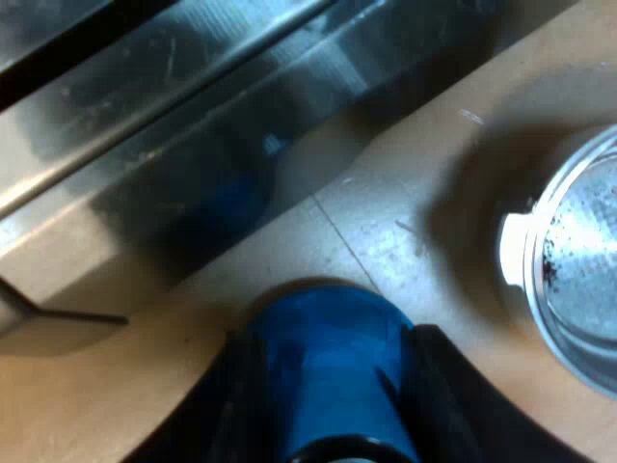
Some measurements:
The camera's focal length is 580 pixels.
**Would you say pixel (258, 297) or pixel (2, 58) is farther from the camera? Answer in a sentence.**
Pixel (258, 297) is further away.

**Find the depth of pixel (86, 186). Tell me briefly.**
Approximately 8.6 cm.

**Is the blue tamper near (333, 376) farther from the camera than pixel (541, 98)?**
No

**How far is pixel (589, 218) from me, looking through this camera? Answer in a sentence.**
Its depth is about 13.1 cm.

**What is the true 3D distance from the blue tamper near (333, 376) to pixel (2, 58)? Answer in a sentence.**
It's about 6.9 cm.

